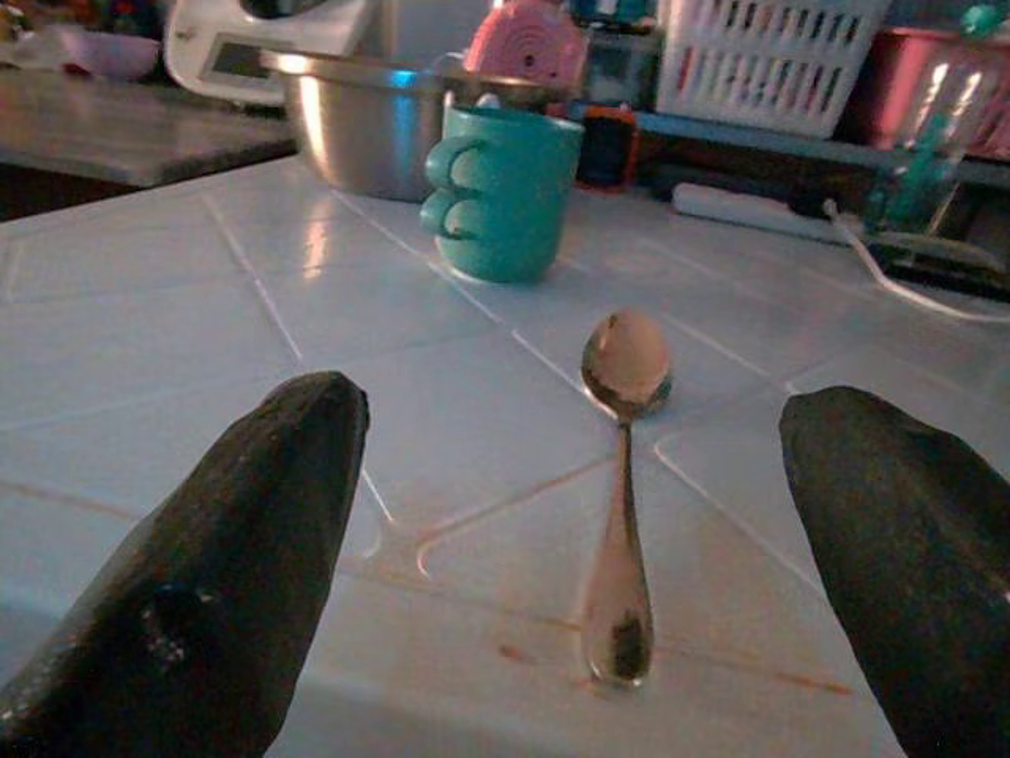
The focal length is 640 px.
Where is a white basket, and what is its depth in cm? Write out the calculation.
Location: (769, 63)
Opposite edges: (666, 44), (857, 69)
Span in the image = sqrt((857 - 666)^2 + (69 - 44)^2) = 193 px
Actual span: about 20.3 cm
Distance = focal length * actual span / span in the image = 640 * 20.3 / 193 = 67.3 cm
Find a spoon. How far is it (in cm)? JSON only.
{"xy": [625, 356], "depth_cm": 26.6}
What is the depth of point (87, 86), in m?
0.897
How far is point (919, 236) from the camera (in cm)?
62.2
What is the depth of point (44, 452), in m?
0.186
